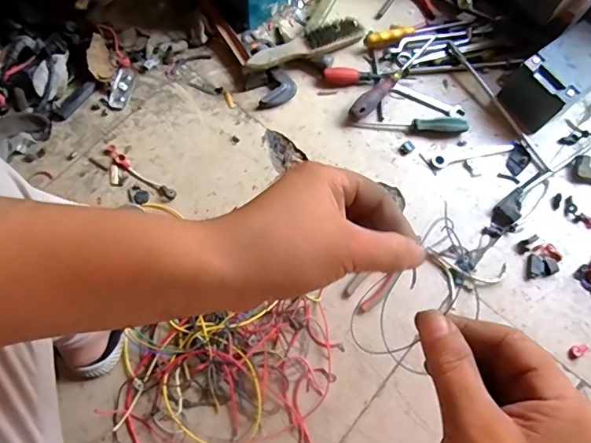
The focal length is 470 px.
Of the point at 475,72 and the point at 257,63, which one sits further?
the point at 475,72

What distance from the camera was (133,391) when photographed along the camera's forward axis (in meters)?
0.655

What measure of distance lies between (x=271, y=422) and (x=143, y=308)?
1.576 feet

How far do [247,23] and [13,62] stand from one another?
39.1 centimetres

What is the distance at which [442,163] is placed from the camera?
794 millimetres

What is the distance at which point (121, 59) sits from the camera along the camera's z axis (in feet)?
2.703

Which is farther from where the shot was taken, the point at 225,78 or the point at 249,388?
the point at 225,78

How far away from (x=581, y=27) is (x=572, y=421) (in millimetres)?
849

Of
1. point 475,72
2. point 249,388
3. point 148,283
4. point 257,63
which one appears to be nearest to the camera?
point 148,283

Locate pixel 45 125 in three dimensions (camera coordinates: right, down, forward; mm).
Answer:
(-412, -159, 772)

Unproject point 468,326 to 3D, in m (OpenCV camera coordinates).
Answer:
(0.086, 0.052, 0.232)

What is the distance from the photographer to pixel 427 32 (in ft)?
2.809

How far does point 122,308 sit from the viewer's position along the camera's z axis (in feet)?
0.784

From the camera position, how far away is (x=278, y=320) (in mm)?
684

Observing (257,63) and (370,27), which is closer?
(257,63)

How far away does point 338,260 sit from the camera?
9.23 inches

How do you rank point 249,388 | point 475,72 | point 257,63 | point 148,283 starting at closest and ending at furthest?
point 148,283, point 249,388, point 257,63, point 475,72

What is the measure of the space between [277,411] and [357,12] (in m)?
0.710

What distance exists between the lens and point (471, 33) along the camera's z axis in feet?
2.849

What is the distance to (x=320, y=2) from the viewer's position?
865 millimetres

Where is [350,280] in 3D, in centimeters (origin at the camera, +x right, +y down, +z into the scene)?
(8.4, 9.1, 72.2)

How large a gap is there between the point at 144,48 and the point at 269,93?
0.239 metres

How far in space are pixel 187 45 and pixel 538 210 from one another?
67.2 cm
